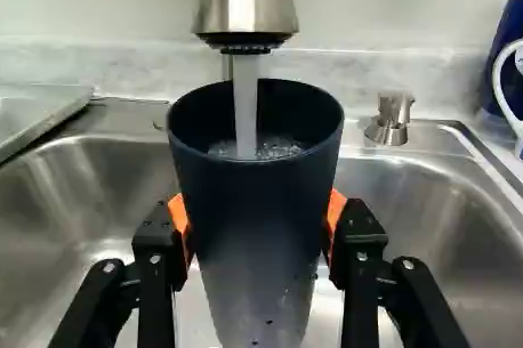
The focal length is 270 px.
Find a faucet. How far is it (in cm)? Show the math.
Pixel: (386, 128)
Endpoints: (384, 144), (393, 91)
Span in the image = √((393 − 384)² + (144 − 91)²) = 54 px
Physical span ≈ 6.8 cm
Distance from the camera = focal length × physical span / span in the image = 270 × 6.8 / 54 = 34.0 cm
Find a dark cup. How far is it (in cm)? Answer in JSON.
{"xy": [257, 211], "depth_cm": 9.6}
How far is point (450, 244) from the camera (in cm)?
30.1
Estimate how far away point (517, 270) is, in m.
0.221
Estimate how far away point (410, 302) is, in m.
0.107
